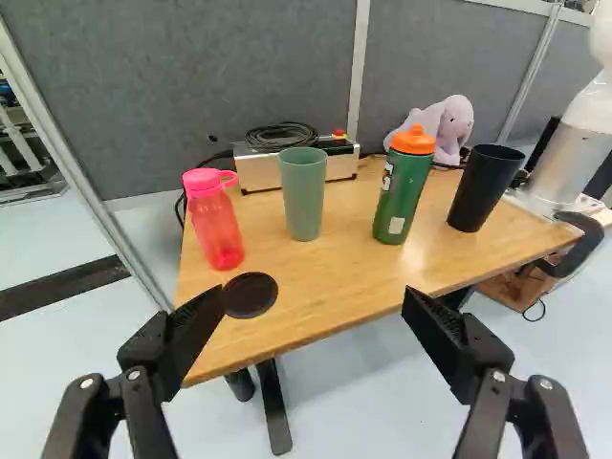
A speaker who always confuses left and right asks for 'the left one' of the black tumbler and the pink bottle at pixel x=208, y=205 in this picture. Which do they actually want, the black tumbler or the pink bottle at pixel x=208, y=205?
the black tumbler
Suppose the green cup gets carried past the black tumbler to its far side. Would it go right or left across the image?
right
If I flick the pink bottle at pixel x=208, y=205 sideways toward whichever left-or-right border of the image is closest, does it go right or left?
left
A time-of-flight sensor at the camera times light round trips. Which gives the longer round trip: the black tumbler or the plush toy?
the plush toy
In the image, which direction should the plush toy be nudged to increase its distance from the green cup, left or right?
right
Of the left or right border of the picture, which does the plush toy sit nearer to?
right
